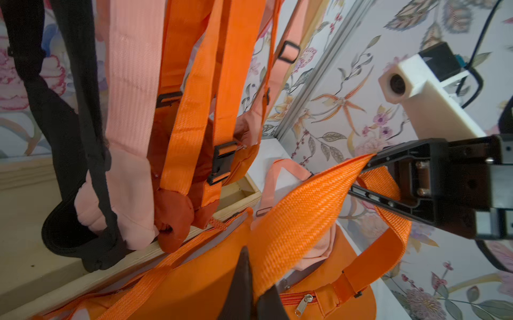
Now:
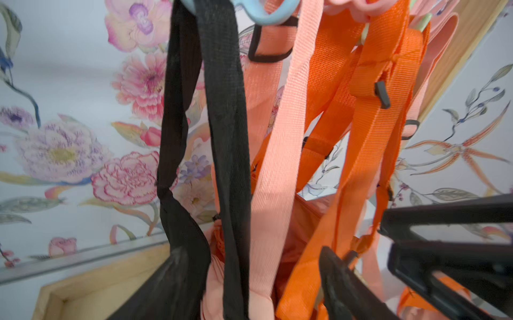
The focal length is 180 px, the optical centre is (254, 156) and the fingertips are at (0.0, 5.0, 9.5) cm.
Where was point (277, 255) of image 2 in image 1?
[149, 116]
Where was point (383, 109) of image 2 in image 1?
out of view
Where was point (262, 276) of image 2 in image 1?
[132, 132]
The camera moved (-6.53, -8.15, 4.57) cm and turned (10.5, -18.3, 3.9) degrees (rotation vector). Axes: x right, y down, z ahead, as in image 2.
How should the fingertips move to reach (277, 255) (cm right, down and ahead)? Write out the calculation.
In image 1: (149, 116)
Lens distortion: small
With the camera's turn undone = (149, 116) rotated by (-10.5, 18.3, -3.9) degrees = (216, 157)
Disparity in y = 157 - 255 = -98 px
Pixels from centre = 157 - 156 = 1 px
Depth = (focal length * move down - pixels from centre * move ahead) / disparity = (180 * (-8.15) - 1 * 4.57) / (-98) = (-1467 - 4.57) / (-98) = -1471.57 / (-98) = 15.0 cm
Right of the camera ≈ 2.0 cm
Down from the camera ≈ 7.8 cm
From the fingertips = (right, down, depth) - fingertips = (2.0, 7.8, 15.0) - (0.0, 5.0, 9.5) = (2.0, 2.8, 5.5) cm
Between the fingers? no
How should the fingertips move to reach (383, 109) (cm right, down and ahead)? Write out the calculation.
In image 1: out of view, so can't triangulate
Estimated depth ≈ 12.6 cm
Right of the camera ≈ 9.1 cm
Down from the camera ≈ -3.1 cm
From the fingertips = (right, down, depth) - fingertips = (9.1, -3.1, 12.6) - (0.0, 5.0, 9.5) = (9.1, -8.1, 3.1) cm
Between the fingers? no
